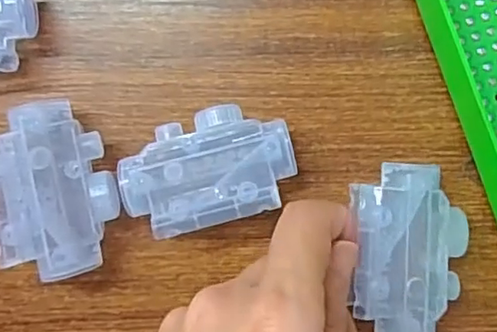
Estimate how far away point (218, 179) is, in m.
0.223
